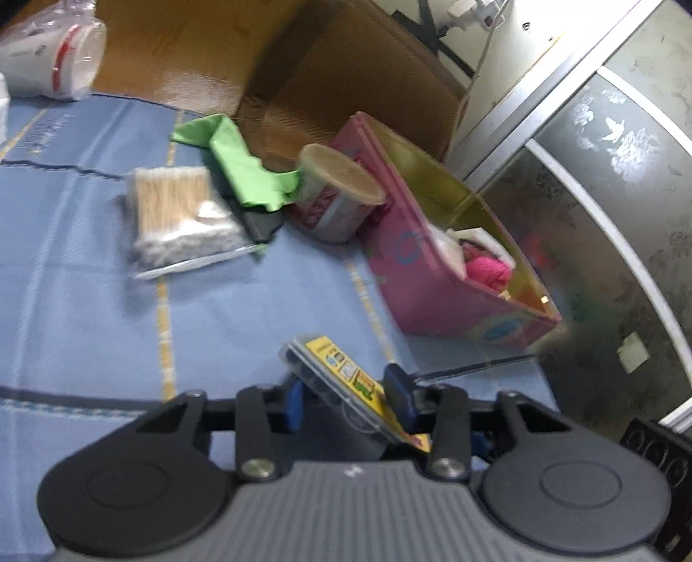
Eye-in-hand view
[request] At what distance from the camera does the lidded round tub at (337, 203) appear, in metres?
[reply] In this image, the depth of the lidded round tub at (337, 203) is roughly 0.255 metres.
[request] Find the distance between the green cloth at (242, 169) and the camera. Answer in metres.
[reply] The depth of the green cloth at (242, 169) is 0.240 metres.
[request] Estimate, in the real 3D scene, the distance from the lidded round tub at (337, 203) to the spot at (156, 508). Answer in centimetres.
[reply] A straight line from the lidded round tub at (337, 203) to the spot at (156, 508) would be 24.3 centimetres long.
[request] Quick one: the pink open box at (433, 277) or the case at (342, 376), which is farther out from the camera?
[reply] As for the case at (342, 376) and the pink open box at (433, 277), the farther away is the pink open box.
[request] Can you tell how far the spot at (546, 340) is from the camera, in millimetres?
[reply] The range from the camera to the spot at (546, 340) is 559 millimetres.
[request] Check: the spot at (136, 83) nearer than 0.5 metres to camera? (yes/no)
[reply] Yes.
